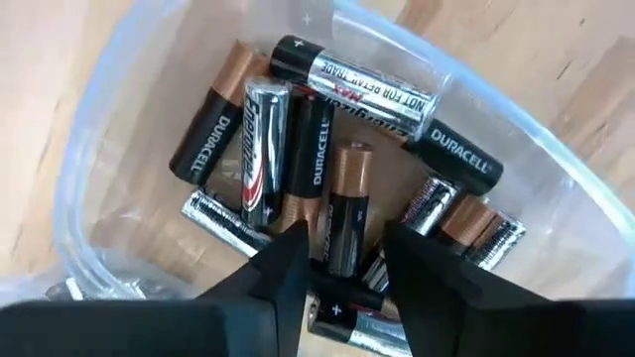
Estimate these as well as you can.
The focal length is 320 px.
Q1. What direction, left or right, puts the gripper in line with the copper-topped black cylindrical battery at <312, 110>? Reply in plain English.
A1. Left, as far as I can tell.

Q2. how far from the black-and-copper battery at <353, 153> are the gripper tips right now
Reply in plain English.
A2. Approximately 2.9 centimeters.

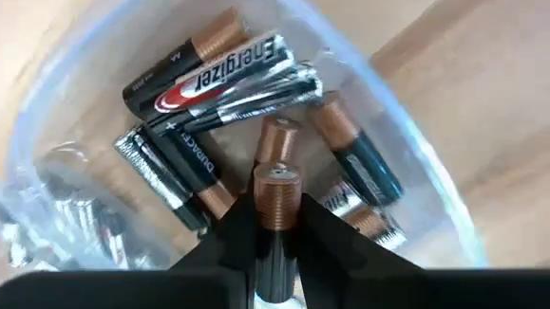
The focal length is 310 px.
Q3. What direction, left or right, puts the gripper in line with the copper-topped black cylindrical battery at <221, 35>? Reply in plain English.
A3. Left, as far as I can tell.

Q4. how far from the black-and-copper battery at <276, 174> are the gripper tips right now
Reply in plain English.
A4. Approximately 2.5 centimeters.

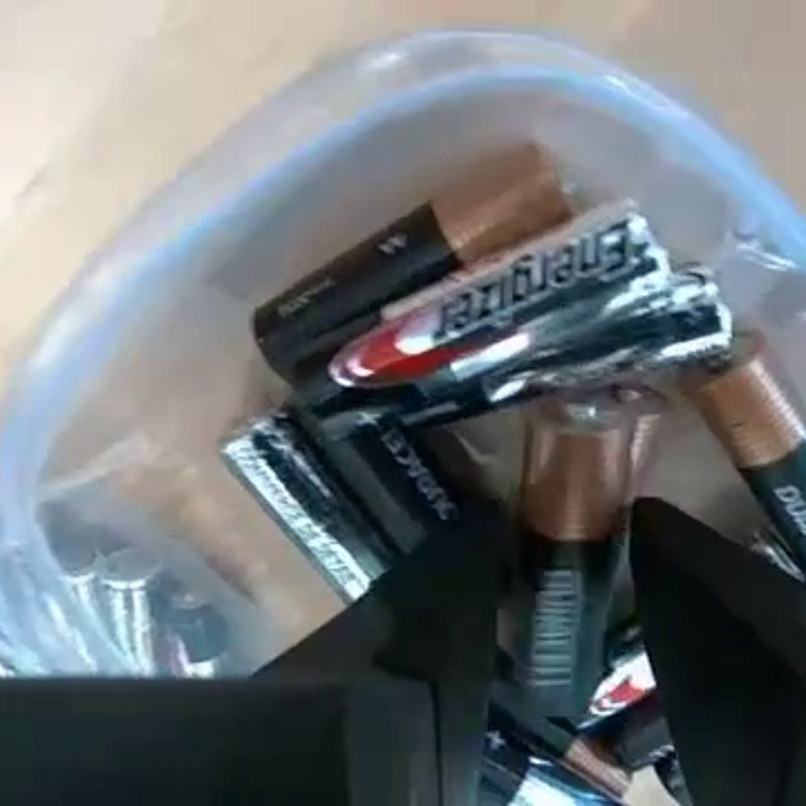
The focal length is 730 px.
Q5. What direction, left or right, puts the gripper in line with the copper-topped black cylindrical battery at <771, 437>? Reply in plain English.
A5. Right, as far as I can tell.

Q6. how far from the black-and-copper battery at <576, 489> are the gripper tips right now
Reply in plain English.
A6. Approximately 1.1 centimeters.

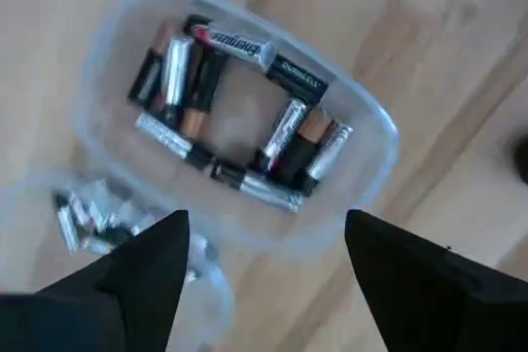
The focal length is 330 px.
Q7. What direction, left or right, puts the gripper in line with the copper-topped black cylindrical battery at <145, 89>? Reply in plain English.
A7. Left, as far as I can tell.

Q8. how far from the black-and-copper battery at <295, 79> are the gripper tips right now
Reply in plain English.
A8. Approximately 10.3 centimeters.

